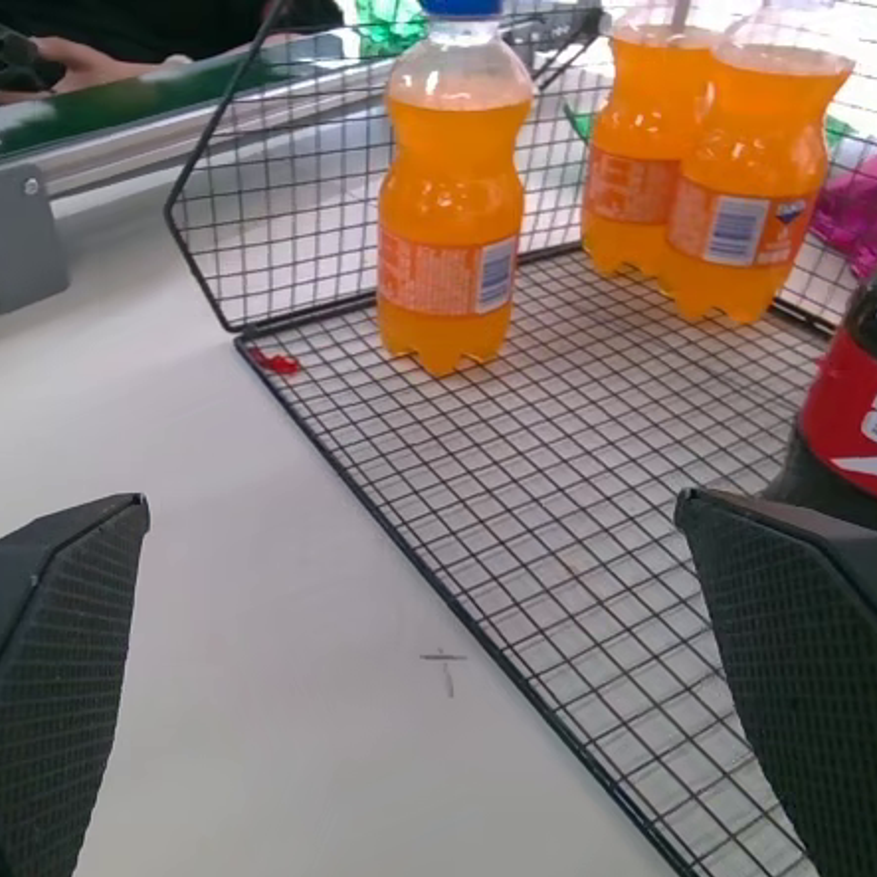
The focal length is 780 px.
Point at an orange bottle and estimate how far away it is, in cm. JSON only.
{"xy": [460, 90], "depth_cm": 29.3}
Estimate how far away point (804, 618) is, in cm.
7.6
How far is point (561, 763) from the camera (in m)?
0.21
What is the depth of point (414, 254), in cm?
32.4
